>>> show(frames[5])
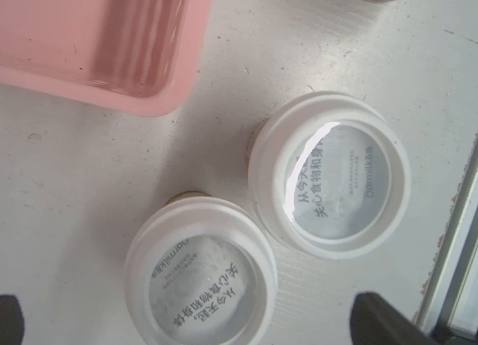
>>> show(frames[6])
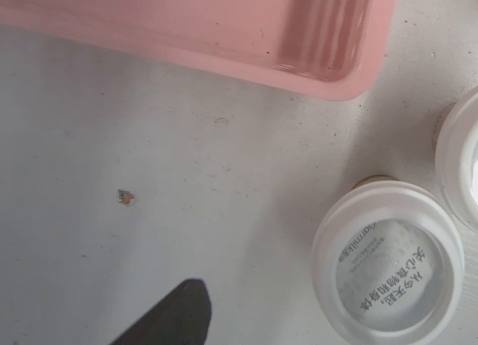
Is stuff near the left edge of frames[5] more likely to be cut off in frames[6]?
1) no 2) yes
1
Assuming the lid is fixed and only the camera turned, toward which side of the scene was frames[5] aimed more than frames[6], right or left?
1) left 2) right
2
